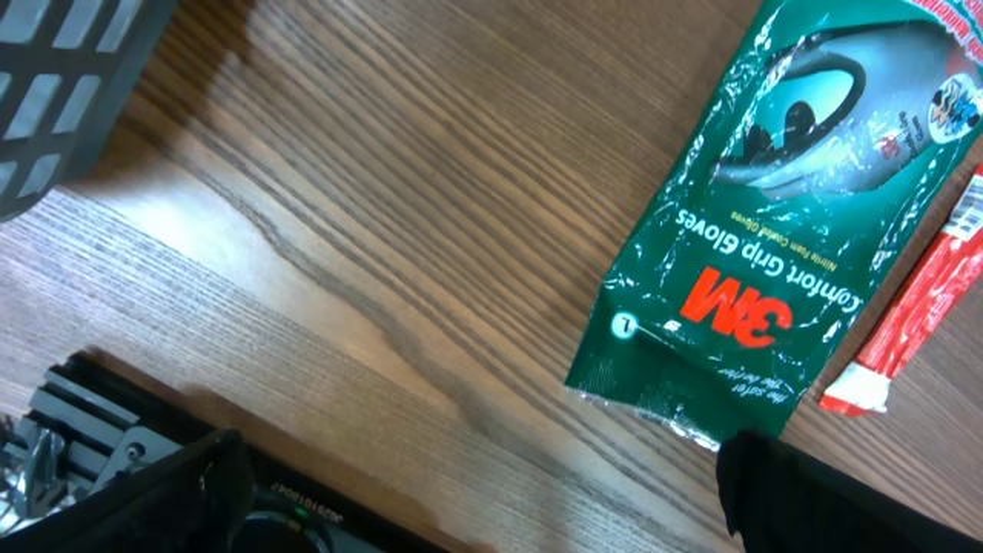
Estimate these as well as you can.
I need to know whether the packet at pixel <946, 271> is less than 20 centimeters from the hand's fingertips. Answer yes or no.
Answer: No
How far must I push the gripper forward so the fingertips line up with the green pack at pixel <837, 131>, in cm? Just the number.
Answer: 17.2
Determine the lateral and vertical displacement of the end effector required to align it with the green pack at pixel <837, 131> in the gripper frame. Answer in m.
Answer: 0.165 right / 0.032 up
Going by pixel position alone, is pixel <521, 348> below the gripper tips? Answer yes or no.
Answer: No
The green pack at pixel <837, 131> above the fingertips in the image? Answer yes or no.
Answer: Yes
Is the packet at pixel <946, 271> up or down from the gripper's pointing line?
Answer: down
